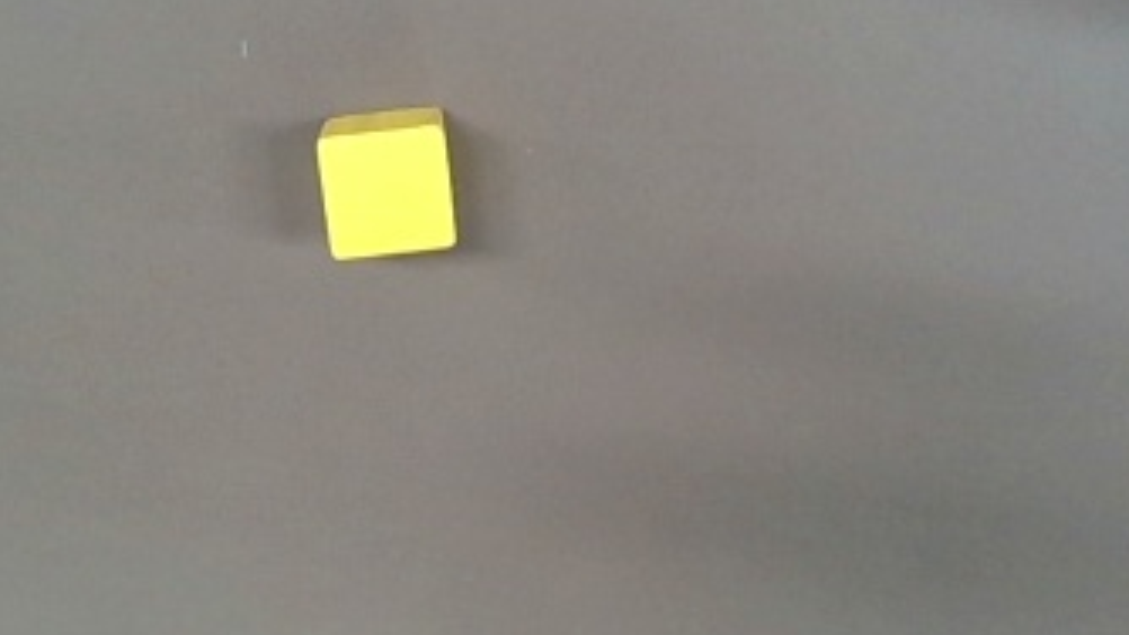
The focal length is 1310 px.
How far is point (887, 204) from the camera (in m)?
0.56
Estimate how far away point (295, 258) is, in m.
0.57
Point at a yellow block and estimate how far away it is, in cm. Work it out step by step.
Position in the image: (387, 157)
Edge pixels: (378, 111), (394, 256)
Apparent size = √((394 - 378)² + (256 - 111)²) = 146 px
Actual size ≈ 5.7 cm
Distance = focal length · actual size / apparent size = 1310 · 5.7 / 146 = 51.1 cm
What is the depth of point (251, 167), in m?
0.56
